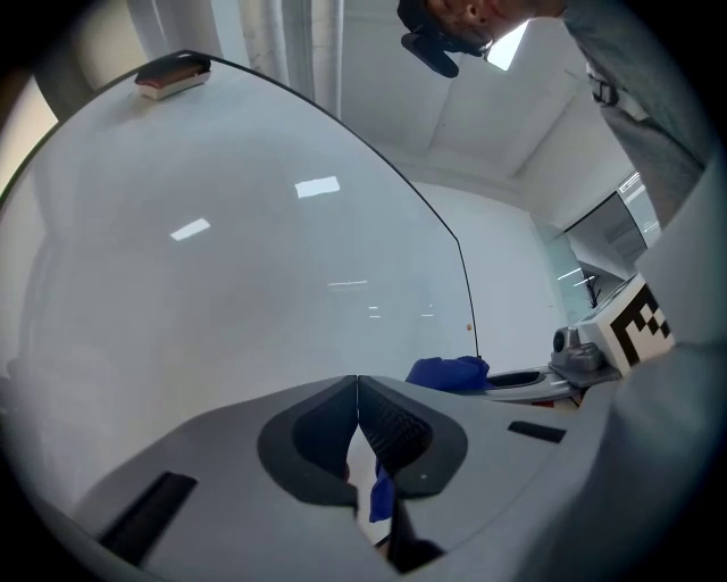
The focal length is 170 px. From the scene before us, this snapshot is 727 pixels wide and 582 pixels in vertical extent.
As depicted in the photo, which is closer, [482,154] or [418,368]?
[418,368]

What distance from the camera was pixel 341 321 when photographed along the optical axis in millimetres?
207

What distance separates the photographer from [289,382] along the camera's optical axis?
147 millimetres

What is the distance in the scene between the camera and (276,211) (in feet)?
0.566

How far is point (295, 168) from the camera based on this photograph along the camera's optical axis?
20.3 cm

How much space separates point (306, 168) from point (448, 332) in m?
0.503

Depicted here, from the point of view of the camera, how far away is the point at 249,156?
15.5 cm

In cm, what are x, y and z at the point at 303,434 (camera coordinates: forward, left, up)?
(5.7, 2.4, -5.9)

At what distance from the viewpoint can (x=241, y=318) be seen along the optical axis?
0.434 feet

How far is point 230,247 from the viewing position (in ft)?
0.440

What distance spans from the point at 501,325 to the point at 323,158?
1.314m

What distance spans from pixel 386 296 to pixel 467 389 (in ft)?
0.619

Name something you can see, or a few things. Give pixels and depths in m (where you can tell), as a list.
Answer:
- board [228, 250]: 0.133 m
- eraser [173, 74]

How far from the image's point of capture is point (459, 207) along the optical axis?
51.00 inches

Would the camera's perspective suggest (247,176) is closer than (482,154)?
Yes

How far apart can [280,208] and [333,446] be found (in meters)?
0.223

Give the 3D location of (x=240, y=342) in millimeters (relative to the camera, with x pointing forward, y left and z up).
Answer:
(127, 106, -44)

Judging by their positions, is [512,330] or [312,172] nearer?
[312,172]
